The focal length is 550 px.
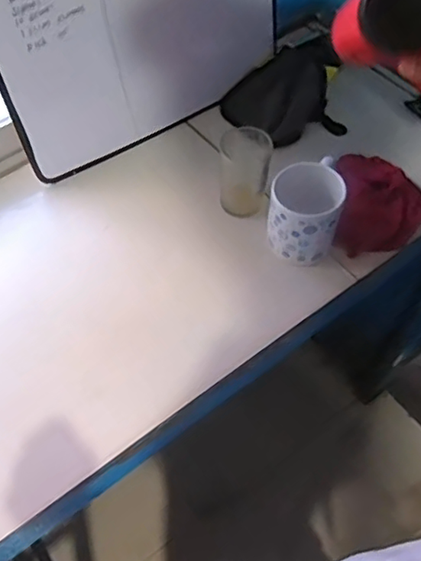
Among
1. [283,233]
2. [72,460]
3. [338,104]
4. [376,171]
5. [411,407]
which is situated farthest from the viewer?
[411,407]

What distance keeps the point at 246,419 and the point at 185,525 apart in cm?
33.2

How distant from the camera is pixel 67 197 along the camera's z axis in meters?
0.754

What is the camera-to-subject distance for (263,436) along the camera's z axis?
1544 millimetres

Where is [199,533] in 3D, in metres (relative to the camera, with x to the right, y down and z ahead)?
(-0.030, 0.622, 1.355)

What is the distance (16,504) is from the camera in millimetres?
547

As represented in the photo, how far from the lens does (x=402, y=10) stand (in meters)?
0.473

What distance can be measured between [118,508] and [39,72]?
104.8 centimetres

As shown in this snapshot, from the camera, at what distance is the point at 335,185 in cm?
64.1

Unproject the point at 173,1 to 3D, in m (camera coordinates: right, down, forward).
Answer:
(-0.047, -0.351, 0.696)

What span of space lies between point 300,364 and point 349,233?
902mm

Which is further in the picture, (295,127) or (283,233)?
(295,127)

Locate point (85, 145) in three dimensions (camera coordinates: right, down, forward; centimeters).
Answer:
(-17.1, -18.4, 74.4)

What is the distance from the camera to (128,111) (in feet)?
2.480

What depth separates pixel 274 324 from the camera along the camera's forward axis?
681mm

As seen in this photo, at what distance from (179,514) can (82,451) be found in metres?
0.862

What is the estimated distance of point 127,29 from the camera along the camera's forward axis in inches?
26.86

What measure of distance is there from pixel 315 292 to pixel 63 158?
1.229 feet

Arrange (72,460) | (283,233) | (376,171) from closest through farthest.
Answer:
(72,460) → (283,233) → (376,171)

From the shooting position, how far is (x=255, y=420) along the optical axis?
154.5 cm

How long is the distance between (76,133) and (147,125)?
111 millimetres

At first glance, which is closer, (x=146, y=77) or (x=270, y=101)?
(x=146, y=77)

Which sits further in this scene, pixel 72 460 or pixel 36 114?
pixel 36 114
